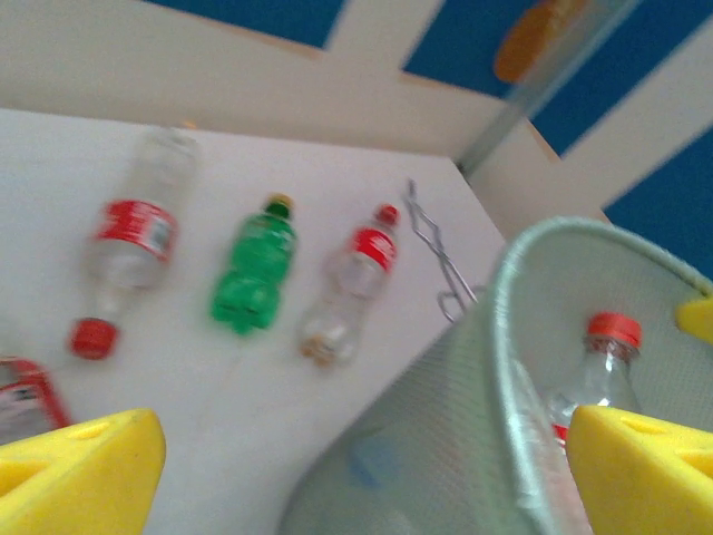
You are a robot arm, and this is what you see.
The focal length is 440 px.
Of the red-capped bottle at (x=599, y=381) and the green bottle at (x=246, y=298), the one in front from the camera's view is the red-capped bottle.
